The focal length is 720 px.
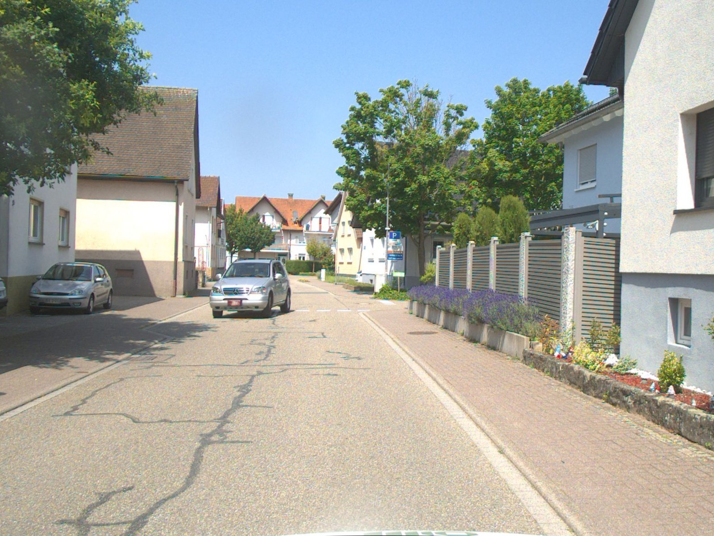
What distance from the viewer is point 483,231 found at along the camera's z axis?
60.4ft

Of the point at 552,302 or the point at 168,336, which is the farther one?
the point at 168,336

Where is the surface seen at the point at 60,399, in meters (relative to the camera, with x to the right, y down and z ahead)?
(-3.60, 1.53, 8.92)

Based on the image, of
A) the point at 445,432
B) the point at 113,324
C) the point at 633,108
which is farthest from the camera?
the point at 113,324

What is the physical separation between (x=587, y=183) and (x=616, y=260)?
12.4 metres

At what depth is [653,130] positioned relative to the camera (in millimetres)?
10067

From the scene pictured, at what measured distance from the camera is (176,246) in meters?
34.4

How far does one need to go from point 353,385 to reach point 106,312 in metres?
15.6

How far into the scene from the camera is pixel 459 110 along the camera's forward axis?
118ft

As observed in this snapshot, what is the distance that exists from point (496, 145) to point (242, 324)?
2314 centimetres

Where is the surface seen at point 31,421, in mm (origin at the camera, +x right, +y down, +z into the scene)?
(-3354, 1507, 7565)

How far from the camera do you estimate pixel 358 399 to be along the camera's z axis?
28.3 feet

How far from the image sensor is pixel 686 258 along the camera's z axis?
9.12 metres

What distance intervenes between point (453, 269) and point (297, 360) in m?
9.21

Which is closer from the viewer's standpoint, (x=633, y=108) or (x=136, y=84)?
(x=633, y=108)

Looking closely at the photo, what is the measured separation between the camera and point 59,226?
88.3 ft

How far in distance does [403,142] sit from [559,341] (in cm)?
2361

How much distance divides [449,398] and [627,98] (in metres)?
5.44

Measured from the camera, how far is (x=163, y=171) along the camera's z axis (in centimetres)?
3442

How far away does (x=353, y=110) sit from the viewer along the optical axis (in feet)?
127

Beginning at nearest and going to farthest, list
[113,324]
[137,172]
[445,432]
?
[445,432]
[113,324]
[137,172]

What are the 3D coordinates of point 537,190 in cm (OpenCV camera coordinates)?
(954, -386, 3769)

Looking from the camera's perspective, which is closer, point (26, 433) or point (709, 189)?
point (26, 433)
